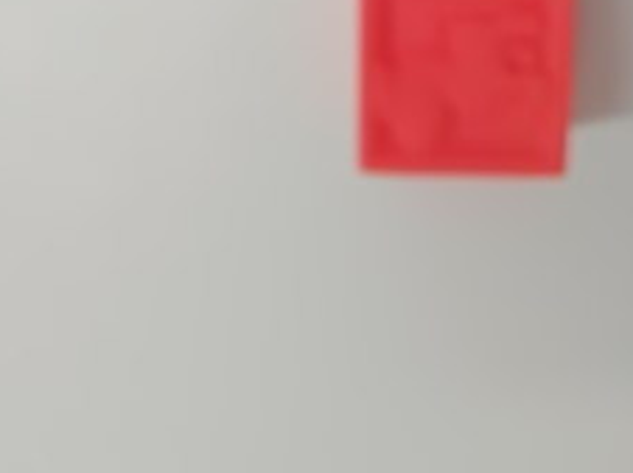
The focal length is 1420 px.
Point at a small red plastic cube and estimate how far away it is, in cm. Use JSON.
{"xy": [463, 20], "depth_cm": 35.5}
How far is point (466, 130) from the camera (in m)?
0.362
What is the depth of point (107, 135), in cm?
41.6
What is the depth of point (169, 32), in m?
0.407
